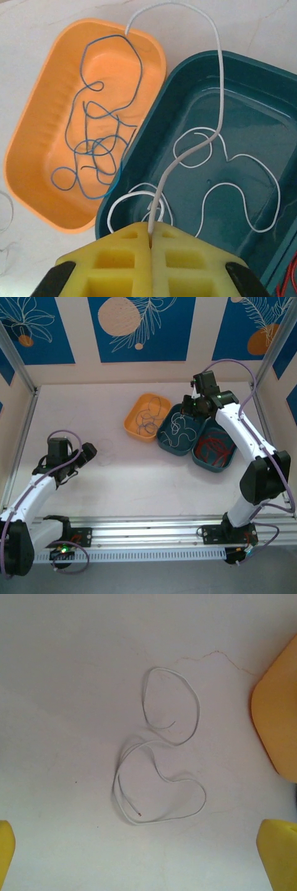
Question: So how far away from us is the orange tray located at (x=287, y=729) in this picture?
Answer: 25.4 centimeters.

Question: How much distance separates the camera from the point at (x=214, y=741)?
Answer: 24.9 centimeters.

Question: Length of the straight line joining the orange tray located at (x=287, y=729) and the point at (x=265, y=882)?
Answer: 17.9 centimeters.

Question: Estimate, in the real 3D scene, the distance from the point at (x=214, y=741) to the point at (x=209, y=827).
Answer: 8.4 centimeters.

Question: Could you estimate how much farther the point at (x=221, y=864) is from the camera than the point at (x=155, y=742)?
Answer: 4.3 centimeters.

